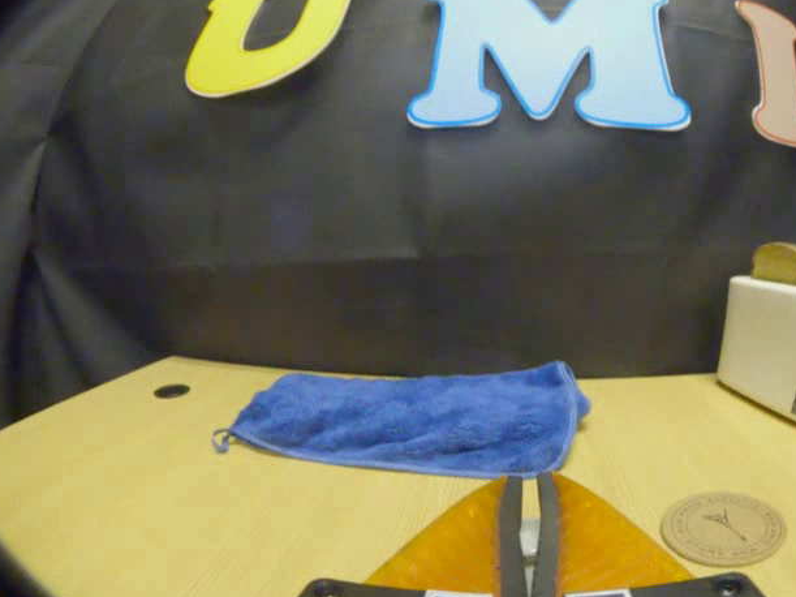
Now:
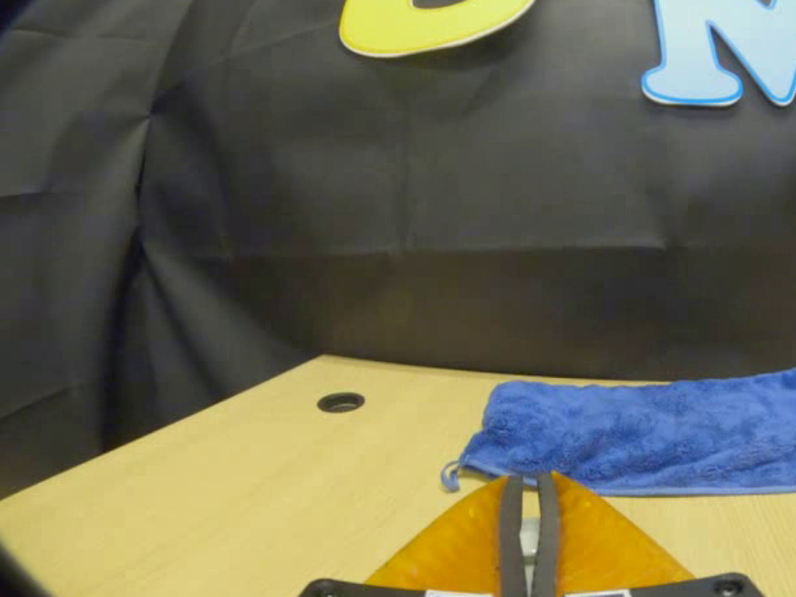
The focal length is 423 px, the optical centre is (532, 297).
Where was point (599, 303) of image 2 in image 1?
[368, 307]
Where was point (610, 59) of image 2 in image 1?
[393, 87]
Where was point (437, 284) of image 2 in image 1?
[244, 293]
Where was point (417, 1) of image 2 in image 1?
[246, 43]
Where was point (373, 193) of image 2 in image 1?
[199, 215]
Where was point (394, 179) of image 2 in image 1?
[214, 202]
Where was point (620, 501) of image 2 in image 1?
[336, 470]
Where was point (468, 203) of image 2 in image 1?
[265, 223]
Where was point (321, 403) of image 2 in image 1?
[156, 392]
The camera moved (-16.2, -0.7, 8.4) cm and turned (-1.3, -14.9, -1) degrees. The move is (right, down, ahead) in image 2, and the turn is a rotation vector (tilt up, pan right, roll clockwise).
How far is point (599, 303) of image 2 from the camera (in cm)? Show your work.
In image 1: (368, 307)
Lens distortion: too large to triangulate
Depth by eye ≈ 52.2 cm
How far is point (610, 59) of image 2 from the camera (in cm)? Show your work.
In image 1: (393, 87)
Lens distortion: too large to triangulate
Depth by eye ≈ 44.7 cm
